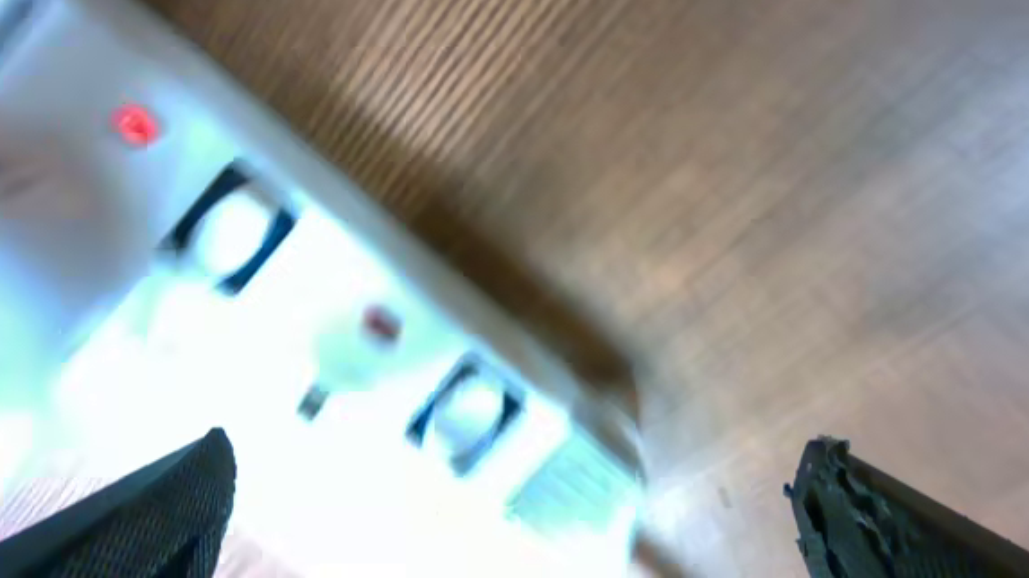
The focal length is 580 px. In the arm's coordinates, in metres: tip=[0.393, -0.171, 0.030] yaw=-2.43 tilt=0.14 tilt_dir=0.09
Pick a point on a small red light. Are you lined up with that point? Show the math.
Small red light: at (131, 122)
Spot straight below the gripper: (525, 405)
Offset right in the image ≈ -0.068 m
Offset up in the image ≈ 0.052 m
Image right, in the arm's axes = (cos(yaw), sin(yaw)) = (cos(-2.43), sin(-2.43)) = (-0.757, -0.653)
Image up, in the arm's axes = (-sin(yaw), cos(yaw)) = (0.653, -0.757)
Move = offset right × image right + offset up × image up = -0.068 × (-0.757, -0.653) + 0.052 × (0.653, -0.757) = (0.085, 0.005) m
New position = tip + move = (0.393, -0.171) + (0.085, 0.005) = (0.478, -0.166) m
Length of the move = √(0.085² + 0.005²) = 0.085 m
Lined up (within 0.02 m)? 0.085 ≥ 0.02, so no
